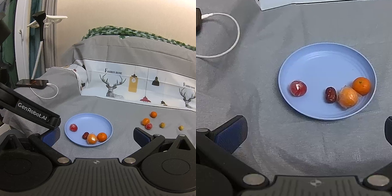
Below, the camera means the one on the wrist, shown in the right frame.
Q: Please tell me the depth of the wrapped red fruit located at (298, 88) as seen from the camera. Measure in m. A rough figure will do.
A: Depth: 0.40 m.
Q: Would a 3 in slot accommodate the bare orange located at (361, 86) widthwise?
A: yes
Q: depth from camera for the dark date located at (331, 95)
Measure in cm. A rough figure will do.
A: 40 cm, roughly.
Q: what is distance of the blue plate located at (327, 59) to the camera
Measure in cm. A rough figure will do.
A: 48 cm from the camera.
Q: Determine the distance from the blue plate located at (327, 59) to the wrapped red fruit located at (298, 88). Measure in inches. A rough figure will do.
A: The distance is about 4 in.
